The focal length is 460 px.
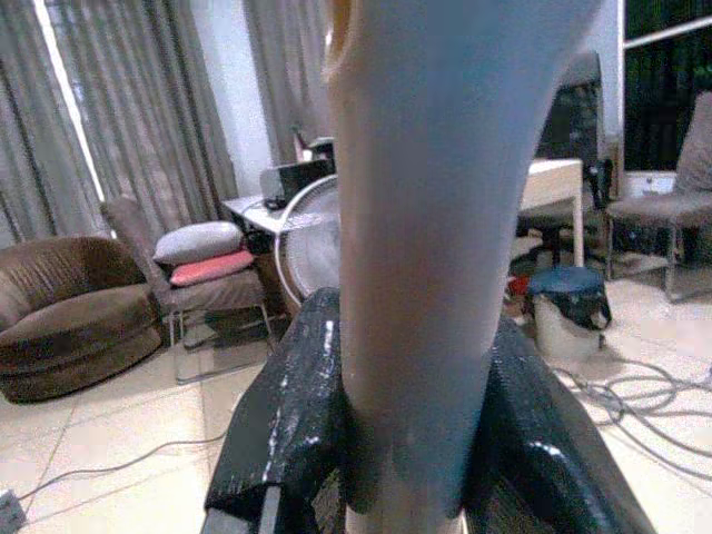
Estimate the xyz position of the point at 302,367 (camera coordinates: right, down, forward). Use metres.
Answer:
(-0.008, 0.014, 0.065)

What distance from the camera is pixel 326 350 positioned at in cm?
6.7

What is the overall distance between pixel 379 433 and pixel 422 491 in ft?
0.038

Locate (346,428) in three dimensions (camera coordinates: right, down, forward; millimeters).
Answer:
(-2, 23, 64)

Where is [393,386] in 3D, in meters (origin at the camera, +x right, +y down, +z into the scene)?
(0.004, 0.015, 0.058)

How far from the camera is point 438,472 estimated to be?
0.209ft

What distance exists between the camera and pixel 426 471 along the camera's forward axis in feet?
0.207

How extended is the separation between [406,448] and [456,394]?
1.1cm

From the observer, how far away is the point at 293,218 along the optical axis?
1137mm

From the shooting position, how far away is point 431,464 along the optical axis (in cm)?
6.3

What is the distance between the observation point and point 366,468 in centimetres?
6.6

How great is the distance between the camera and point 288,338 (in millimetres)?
72

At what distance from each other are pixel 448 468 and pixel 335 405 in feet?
0.062

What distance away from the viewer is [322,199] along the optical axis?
1.149 metres

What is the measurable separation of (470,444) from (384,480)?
0.044 ft

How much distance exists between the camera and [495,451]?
0.197 ft

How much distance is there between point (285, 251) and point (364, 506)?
1.072 metres
